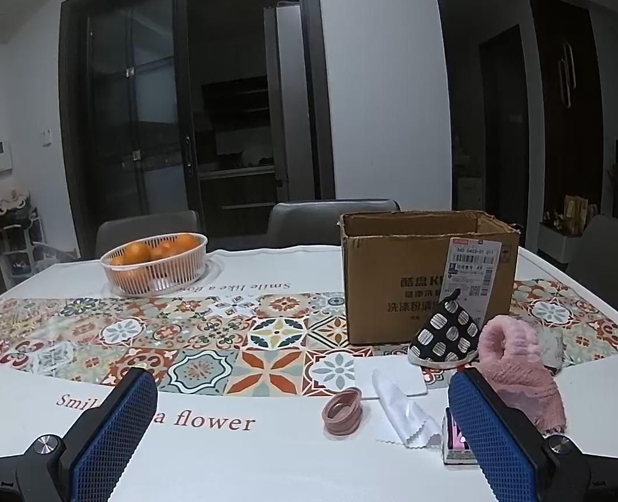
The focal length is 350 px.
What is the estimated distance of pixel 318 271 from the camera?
74.0cm

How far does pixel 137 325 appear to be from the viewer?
549 millimetres

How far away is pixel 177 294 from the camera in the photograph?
673 mm

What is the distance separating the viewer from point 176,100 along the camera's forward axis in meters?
1.692

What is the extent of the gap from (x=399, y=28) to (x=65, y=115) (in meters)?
1.880

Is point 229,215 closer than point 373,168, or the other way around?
point 373,168

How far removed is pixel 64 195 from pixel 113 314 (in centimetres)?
166.8

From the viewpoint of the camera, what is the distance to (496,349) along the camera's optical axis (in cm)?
35.7

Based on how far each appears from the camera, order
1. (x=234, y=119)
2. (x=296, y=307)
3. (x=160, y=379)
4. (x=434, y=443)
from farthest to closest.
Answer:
(x=234, y=119), (x=296, y=307), (x=160, y=379), (x=434, y=443)

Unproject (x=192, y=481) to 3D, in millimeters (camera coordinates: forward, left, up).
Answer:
(253, 103, -204)

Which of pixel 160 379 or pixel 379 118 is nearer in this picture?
pixel 160 379

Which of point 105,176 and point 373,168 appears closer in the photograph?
point 373,168

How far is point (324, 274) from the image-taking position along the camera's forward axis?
28.72 inches

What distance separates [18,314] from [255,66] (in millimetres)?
3462

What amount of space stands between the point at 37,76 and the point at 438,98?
7.686ft

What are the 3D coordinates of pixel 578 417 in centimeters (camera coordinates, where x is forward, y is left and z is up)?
(26.4, -28.9, -17.2)

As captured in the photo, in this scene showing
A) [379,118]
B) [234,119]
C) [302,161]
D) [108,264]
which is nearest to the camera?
[108,264]

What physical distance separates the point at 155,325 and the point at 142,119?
1606 millimetres

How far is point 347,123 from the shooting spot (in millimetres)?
1581

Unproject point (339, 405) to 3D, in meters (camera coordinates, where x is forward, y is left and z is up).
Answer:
(0.327, -0.031, -0.153)

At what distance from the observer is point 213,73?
3.397 m

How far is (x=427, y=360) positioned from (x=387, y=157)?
1375 mm

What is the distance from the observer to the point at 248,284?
70.5 centimetres
